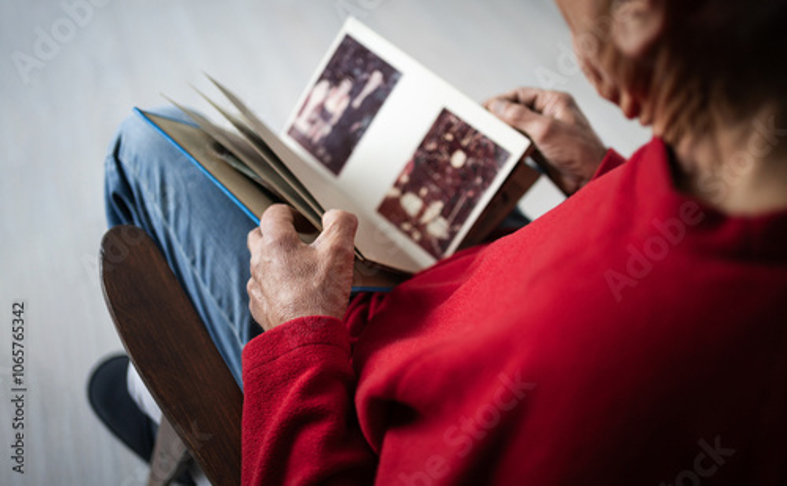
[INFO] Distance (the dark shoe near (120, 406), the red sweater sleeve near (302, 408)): 56.7 centimetres
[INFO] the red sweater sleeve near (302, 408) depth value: 54.6 centimetres
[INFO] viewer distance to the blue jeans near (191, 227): 74.4 centimetres
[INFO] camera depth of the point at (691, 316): 45.5 centimetres
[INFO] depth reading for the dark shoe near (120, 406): 99.2 centimetres
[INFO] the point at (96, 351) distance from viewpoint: 111.6 centimetres
